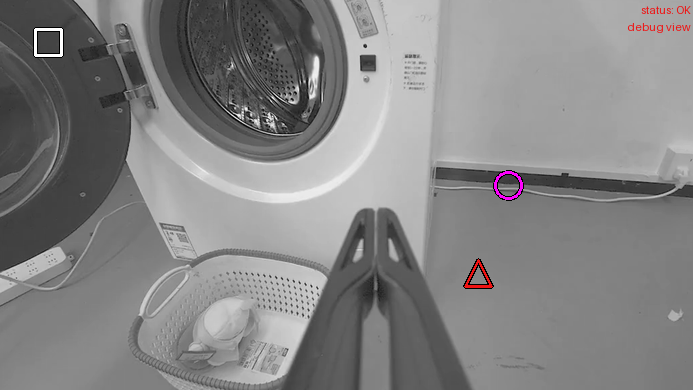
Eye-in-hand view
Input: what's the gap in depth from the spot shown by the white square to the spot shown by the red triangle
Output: 279 mm.
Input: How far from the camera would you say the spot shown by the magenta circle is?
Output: 1037 mm.
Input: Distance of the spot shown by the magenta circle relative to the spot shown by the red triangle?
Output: 414 mm.
